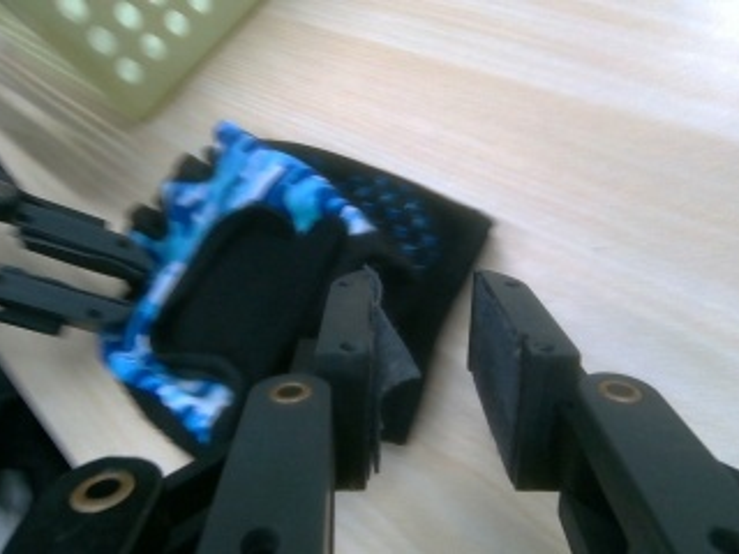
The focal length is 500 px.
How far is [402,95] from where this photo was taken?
7.54 inches

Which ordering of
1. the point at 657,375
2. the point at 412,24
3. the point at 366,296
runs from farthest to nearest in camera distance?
the point at 412,24
the point at 657,375
the point at 366,296

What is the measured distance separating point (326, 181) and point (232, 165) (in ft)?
0.11

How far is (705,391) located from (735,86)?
9.6 cm

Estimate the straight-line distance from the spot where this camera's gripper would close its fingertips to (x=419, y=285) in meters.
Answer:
0.03

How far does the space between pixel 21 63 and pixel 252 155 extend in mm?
242

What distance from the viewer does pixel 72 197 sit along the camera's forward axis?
23.0cm

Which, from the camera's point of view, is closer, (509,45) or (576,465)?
(576,465)

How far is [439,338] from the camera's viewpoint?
0.466 ft

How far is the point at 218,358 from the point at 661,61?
6.56 inches

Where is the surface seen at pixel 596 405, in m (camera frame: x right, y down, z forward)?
(0.030, 0.017, 0.065)

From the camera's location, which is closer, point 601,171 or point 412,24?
point 601,171

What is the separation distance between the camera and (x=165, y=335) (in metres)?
0.15

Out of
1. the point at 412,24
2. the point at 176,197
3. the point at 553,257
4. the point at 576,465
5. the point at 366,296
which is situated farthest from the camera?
the point at 412,24

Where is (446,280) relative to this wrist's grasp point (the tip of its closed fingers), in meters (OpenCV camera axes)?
(0.011, -0.006, 0.030)

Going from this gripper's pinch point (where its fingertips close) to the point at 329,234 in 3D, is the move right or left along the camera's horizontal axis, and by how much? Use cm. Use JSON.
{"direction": "left", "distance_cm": 2.2}

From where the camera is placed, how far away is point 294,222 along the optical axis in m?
0.15

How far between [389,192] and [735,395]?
0.10m

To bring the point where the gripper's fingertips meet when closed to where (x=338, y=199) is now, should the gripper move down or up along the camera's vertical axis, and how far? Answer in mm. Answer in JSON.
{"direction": "up", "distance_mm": 29}

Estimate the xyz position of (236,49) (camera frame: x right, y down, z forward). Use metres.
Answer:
(-0.063, -0.109, 0.240)

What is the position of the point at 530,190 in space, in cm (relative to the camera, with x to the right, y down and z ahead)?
(5.0, -2.7, 15.6)

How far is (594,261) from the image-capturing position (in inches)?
5.47

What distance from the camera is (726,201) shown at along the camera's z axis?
0.441 ft

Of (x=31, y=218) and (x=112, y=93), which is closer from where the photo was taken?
(x=31, y=218)

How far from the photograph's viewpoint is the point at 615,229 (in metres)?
0.14

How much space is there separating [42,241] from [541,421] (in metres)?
0.15

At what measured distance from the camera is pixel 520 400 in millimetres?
73
